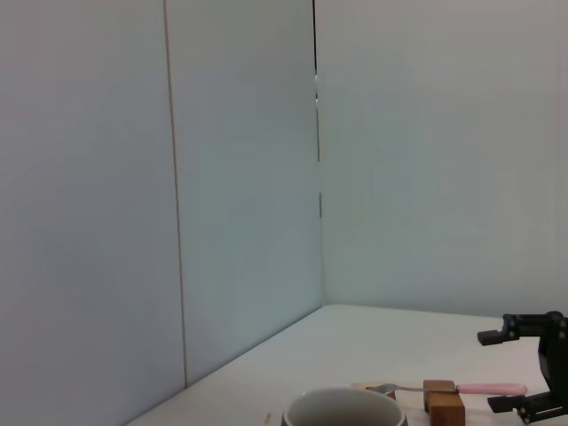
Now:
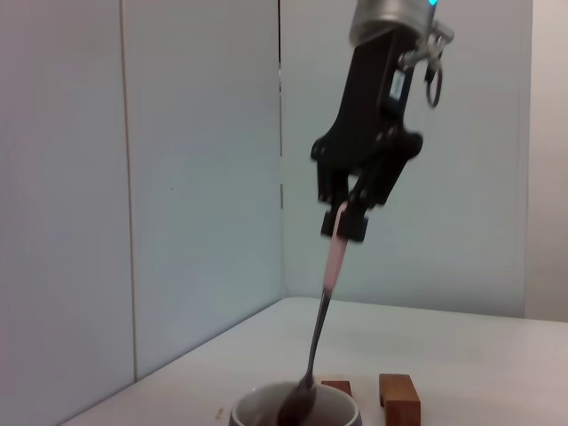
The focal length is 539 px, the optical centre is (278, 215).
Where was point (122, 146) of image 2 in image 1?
[172, 164]
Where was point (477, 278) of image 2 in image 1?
[521, 283]
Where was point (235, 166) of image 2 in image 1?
[276, 177]
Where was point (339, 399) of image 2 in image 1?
[385, 404]
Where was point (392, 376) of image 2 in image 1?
[436, 382]
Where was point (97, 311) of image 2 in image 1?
[151, 320]
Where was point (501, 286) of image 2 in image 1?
[545, 291]
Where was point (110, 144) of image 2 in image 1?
[161, 162]
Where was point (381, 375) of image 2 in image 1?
[425, 381]
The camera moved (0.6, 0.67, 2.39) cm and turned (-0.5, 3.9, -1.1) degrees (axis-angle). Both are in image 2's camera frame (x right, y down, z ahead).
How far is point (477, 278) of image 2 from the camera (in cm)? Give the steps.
In image 1: (521, 283)
Lens distortion: small
Without the rotation = (521, 283) rotated by (0.5, -3.9, 1.1) degrees = (477, 281)
Shift in y = 281 - 278 = 3 px, too small to triangulate
Estimated depth ≈ 87.8 cm
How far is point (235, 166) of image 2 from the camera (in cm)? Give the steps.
In image 1: (276, 177)
Lens distortion: small
Without the rotation = (276, 177) rotated by (0.5, -3.9, 1.1) degrees = (240, 172)
Shift in y = 172 - 166 = 6 px, too small to triangulate
Estimated depth ≈ 81.8 cm
